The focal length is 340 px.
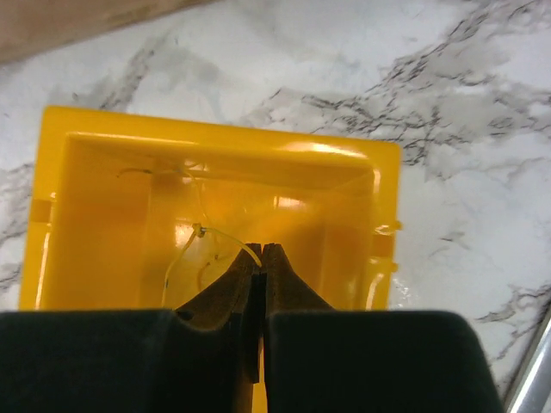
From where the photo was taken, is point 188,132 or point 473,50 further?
point 473,50

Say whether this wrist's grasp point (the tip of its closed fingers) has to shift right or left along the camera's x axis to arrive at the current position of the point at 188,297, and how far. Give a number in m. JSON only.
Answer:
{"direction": "left", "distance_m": 0.041}

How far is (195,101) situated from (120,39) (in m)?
0.055

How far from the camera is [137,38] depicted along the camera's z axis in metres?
0.189

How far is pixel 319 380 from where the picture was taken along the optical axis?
30 millimetres

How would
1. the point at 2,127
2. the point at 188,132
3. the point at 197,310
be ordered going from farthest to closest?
1. the point at 2,127
2. the point at 188,132
3. the point at 197,310

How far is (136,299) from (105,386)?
155mm

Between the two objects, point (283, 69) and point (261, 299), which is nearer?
point (261, 299)

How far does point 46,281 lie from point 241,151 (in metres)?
0.076

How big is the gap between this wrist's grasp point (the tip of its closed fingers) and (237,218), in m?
0.038

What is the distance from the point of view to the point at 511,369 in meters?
0.189

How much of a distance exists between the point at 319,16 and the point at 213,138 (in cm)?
12.8

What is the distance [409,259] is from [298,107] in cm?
10.6

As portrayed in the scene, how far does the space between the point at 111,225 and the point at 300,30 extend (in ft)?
0.482

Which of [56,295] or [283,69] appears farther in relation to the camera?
[283,69]

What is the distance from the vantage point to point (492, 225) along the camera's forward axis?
0.193 metres

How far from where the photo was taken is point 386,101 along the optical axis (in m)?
0.193

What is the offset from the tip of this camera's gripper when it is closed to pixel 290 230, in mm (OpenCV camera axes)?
(13, -8, 33)

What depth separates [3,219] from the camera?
18.2 cm

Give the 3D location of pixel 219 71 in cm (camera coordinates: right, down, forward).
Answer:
(-3.3, -7.7, 19.0)

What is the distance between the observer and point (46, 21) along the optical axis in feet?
0.579

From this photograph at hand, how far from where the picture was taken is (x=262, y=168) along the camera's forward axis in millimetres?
136

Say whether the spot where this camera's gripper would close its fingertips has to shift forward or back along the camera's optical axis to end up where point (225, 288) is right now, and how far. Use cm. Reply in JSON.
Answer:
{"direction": "back", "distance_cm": 5.5}

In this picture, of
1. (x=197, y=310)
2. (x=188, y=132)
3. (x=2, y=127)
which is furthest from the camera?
(x=2, y=127)

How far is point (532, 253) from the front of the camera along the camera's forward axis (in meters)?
0.193

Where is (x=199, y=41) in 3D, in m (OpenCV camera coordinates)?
(-0.045, -0.095, 0.190)

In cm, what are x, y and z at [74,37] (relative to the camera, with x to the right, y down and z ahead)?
(-11.1, -9.4, 18.3)
